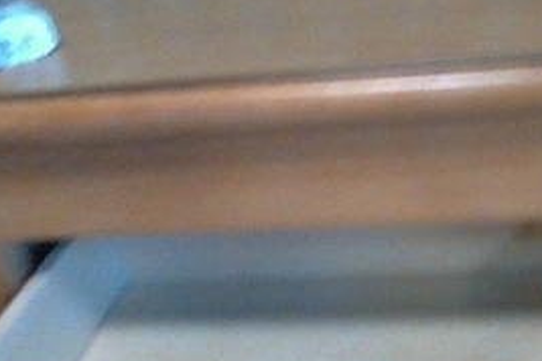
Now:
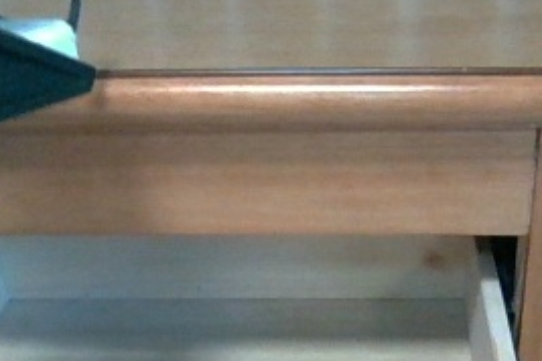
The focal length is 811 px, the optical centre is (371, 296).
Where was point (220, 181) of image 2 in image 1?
[309, 178]
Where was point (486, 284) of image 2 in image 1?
out of view
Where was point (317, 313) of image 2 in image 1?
[413, 288]
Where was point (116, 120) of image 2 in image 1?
[207, 127]
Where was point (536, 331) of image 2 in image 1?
out of view
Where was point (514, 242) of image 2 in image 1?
out of view
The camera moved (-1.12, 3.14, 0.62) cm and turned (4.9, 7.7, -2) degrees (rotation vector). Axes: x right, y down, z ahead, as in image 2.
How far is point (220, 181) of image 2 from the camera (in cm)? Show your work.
Match in image 1: (309, 178)
Lens distortion: small
Without the rotation = (309, 178) rotated by (-4.9, -7.7, 2) degrees = (202, 243)
Shift in y = 243 - 181 = 62 px
Pixels from centre = 243 - 296 = -53 px
Depth = (focal length * move down - pixels from centre * move ahead) / shift = (811 * 3.14 - (-53) * 0.62) / 62 = (2546.54 - (-32.86)) / 62 = 2579.4 / 62 = 41.6 cm
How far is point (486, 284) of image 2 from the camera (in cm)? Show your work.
Match in image 1: out of view, so can't triangulate
Depth: about 46.9 cm
